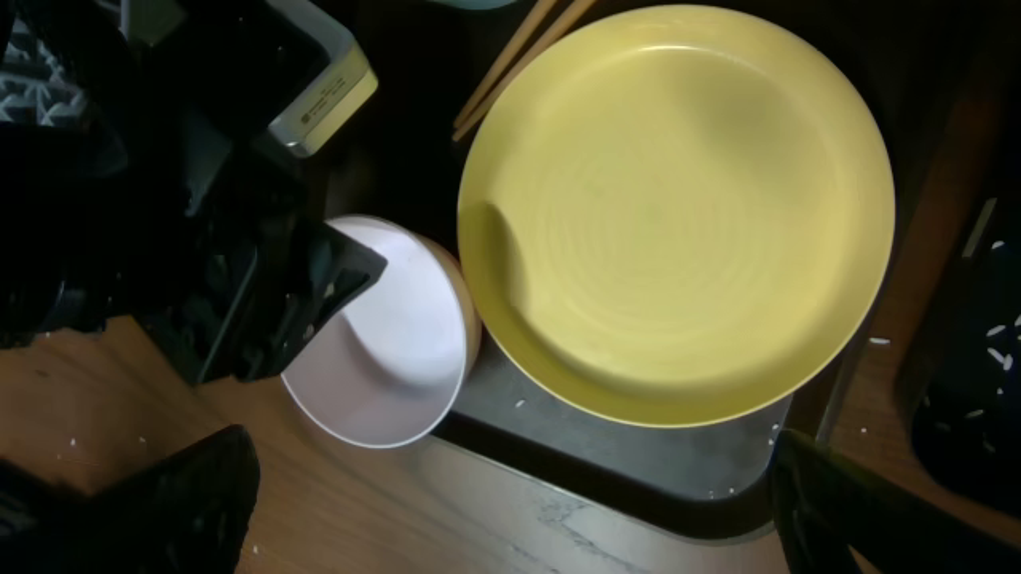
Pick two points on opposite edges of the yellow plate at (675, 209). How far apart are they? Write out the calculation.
True size: about 18.7 cm
Opposite edges: (458, 216), (894, 216)
Size in pixels = 894 - 458 = 436 px
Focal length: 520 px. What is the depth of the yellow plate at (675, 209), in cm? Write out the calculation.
Distance = focal length * true size / size in pixels = 520 * 18.7 / 436 = 22.3 cm
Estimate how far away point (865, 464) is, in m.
0.229
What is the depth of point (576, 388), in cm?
25.9
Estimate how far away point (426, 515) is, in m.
0.321
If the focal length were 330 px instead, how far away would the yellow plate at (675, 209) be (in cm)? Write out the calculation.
Distance = focal length * true size / size in pixels = 330 * 18.7 / 436 = 14.2 cm
